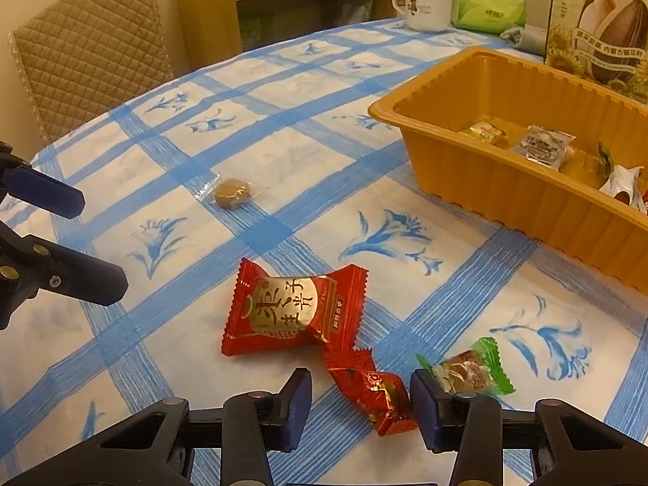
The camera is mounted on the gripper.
1. If the picture were mirrored top-to-bottom, would the red packet at [276, 313] then sit nearer the bottom edge than the red-wrapped candy at [380, 395]?
Yes.
2. If a plate must go to the right of both the red packet at [276, 313] and the red-wrapped candy at [380, 395] in the image, which one must it go beside, the red packet at [276, 313] or the red-wrapped candy at [380, 395]?
The red-wrapped candy.
3. If you cut the photo vertically between the red packet at [276, 313] and the red-wrapped candy at [380, 395], would the red-wrapped candy at [380, 395] be on the left-hand piece?
No.
